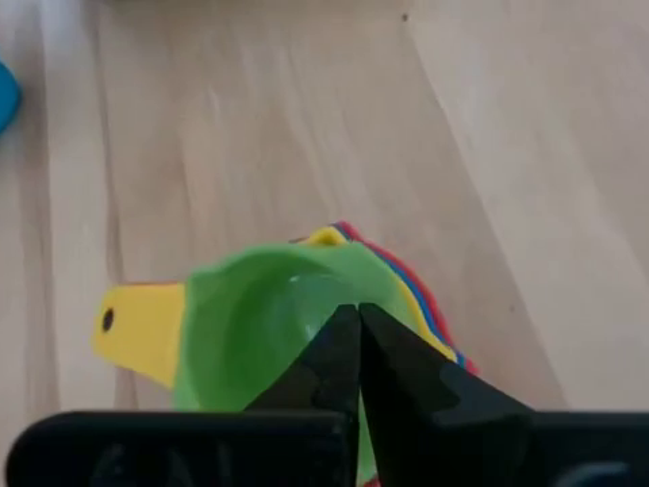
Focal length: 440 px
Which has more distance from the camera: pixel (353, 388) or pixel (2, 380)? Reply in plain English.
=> The farther one is pixel (2, 380).
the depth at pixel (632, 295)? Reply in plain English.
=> About 0.177 m.
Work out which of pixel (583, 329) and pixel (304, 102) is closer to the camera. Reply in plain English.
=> Pixel (583, 329) is in front.
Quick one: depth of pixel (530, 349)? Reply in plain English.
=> 0.179 m from the camera.
